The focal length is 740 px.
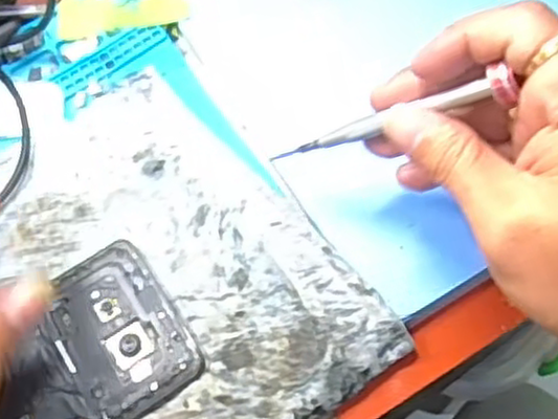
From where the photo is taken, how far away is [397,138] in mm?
277

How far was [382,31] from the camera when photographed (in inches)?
15.55

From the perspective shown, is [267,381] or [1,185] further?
[1,185]

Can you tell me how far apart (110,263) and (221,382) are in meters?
0.075

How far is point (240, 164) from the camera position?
36.1 cm

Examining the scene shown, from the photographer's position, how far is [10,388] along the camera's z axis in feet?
1.048

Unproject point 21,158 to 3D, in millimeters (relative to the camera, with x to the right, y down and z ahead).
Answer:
(-130, -26, 371)

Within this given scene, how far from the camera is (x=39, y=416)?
31.6 cm

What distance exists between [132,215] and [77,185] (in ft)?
0.106

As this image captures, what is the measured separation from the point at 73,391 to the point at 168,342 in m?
0.044

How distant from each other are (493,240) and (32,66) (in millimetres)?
265

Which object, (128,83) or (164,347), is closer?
(164,347)

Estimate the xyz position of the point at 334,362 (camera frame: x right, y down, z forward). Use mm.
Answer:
(23, 65, 320)

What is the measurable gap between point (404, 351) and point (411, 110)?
11.3 cm

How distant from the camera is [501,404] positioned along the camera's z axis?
22.56 inches

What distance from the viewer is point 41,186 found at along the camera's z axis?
364 millimetres

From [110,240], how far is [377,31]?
0.178 meters

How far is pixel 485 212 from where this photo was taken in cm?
25.0

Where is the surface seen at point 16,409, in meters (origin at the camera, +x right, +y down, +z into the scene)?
(-0.111, 0.084, 0.317)

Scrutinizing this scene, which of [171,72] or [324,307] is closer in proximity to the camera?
[324,307]

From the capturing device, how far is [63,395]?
31.9 centimetres
